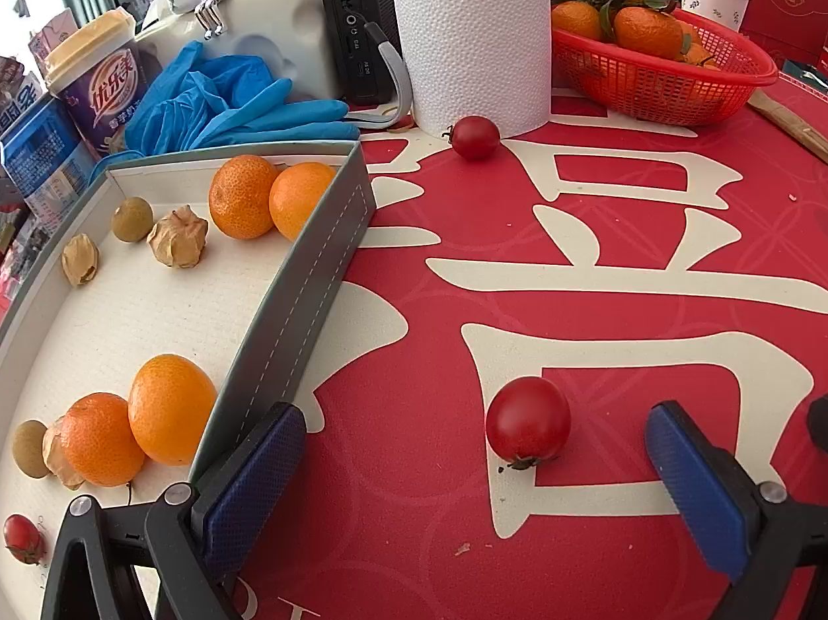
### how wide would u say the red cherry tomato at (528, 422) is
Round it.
2 cm

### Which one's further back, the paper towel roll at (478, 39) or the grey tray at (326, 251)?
The paper towel roll

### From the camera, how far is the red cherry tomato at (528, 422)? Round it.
10 cm

